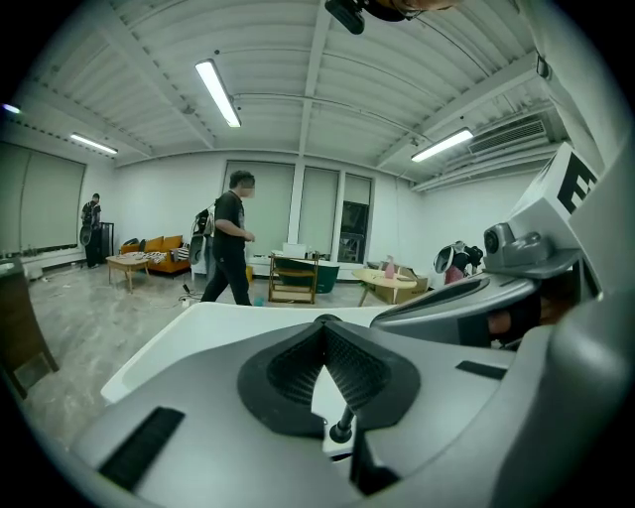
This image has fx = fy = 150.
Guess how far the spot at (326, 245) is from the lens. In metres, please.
3.38 metres
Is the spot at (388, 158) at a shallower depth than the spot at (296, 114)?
no
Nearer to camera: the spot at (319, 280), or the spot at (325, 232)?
the spot at (319, 280)
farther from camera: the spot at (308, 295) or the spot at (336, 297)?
the spot at (336, 297)
